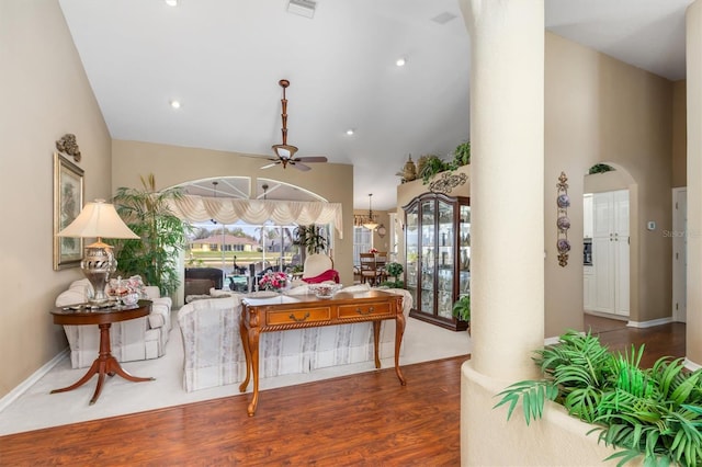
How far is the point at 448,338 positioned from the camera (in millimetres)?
4984

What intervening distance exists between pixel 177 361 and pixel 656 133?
7282 mm

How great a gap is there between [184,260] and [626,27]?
26.5ft

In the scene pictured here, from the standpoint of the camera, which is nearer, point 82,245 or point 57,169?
point 57,169

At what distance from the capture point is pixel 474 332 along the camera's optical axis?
6.18ft

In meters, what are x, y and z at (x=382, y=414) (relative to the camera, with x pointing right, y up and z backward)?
(0.23, -1.35, -2.75)

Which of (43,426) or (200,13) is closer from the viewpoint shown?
(43,426)

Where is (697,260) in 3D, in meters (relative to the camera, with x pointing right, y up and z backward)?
(3.30, -0.26, -3.52)

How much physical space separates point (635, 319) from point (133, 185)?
8.57m

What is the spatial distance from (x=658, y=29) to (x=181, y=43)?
588 centimetres

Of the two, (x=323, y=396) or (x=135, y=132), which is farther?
(x=135, y=132)

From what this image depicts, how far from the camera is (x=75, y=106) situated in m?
4.67

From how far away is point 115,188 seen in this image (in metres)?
6.62

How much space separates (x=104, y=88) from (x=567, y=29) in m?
6.40

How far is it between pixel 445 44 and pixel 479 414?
499cm

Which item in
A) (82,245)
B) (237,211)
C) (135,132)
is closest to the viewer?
(82,245)

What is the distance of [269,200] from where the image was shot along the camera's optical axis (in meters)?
8.18

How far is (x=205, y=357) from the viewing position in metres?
3.27

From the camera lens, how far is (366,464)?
7.01 ft

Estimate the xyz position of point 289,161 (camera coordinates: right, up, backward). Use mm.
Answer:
(-887, 1029, -5273)

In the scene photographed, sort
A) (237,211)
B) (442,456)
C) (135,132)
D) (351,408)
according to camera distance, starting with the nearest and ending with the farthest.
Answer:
(442,456) < (351,408) < (135,132) < (237,211)

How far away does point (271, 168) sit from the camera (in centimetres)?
781

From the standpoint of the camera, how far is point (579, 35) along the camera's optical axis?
4.63 metres
